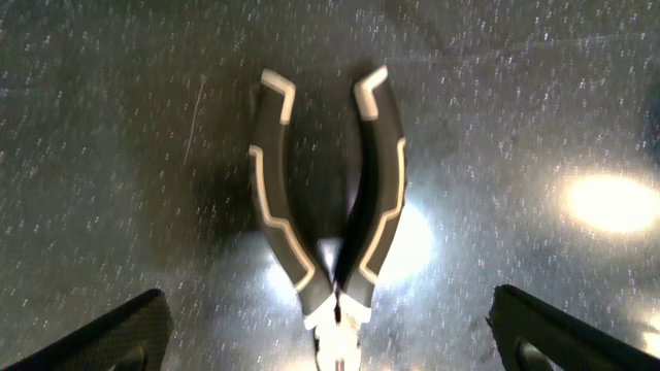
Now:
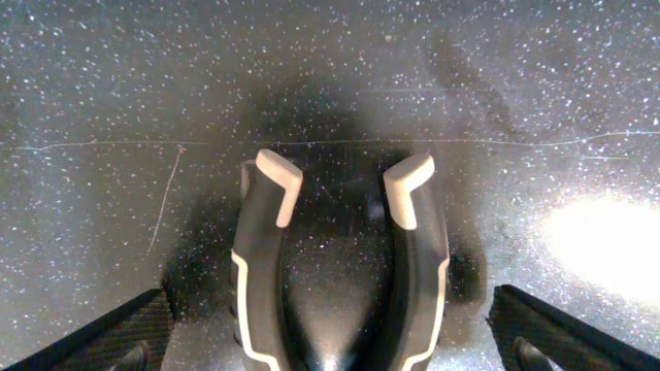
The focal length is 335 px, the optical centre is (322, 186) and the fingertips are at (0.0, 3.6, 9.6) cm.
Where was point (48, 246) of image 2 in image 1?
[110, 161]
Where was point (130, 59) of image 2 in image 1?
[160, 11]
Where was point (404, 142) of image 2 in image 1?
[366, 62]
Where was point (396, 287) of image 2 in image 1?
[370, 172]
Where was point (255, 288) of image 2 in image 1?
[269, 169]
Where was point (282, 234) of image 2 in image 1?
[284, 132]
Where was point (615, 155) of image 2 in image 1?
[520, 62]
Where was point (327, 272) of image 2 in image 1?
[319, 168]
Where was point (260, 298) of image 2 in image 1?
[273, 178]
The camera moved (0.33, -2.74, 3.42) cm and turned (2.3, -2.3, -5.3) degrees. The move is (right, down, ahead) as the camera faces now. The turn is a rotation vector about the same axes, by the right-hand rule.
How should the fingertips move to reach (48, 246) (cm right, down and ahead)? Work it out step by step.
In image 1: (110, 161)
Lens distortion: small
Corrected for the turn = (110, 161) rotated by (-2.3, 2.3, 5.3) degrees = (131, 157)
Disparity in y = 157 − 246 = -89 px
Pixels from centre = 157 − 186 = -29 px
Depth = (focal length × move down − pixels from centre × move ahead) ÷ disparity = (335 × (-2.74) − (-29) × 3.42) ÷ (-89) = (-917.9 − (-99.18)) ÷ (-89) = -818.72 ÷ (-89) = 9.2 cm
Right of the camera = (x − centre x) × depth ÷ focal length = (48 − 322) × 9.2 ÷ 335 = -7.5 cm
Down from the camera = (y − centre y) × depth ÷ focal length = (246 − 186) × 9.2 ÷ 335 = 1.6 cm
Offset = (right, down, depth) − fingertips = (-7.5, 1.6, 9.2) − (0.0, 3.6, 9.6) = (-7.5, -2.0, -0.4) cm
If I closed now, would that point be between the fingertips? no
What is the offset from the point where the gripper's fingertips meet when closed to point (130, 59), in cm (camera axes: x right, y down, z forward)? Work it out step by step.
In image 1: (160, 11)
Lens distortion: small
Corrected for the turn = (160, 11) rotated by (-2.3, 2.3, 5.3) degrees = (195, 18)
Disparity in x = 195 − 130 = 65 px
Pixels from centre = 195 − 322 = -127 px
Depth = (focal length × move right − pixels from centre × move ahead) ÷ disparity = (335 × 0.33 − (-127) × 3.42) ÷ 65 = (110.55 − (-434.34)) ÷ 65 = 544.89 ÷ 65 = 8.4 cm
Right of the camera = (x − centre x) × depth ÷ focal length = (130 − 322) × 8.4 ÷ 335 = -4.8 cm
Down from the camera = (y − centre y) × depth ÷ focal length = (59 − 186) × 8.4 ÷ 335 = -3.2 cm
Offset = (right, down, depth) − fingertips = (-4.8, -3.2, 8.4) − (0.0, 3.6, 9.6) = (-4.8, -6.8, -1.2) cm
If I closed now, would that point be between the fingertips? no
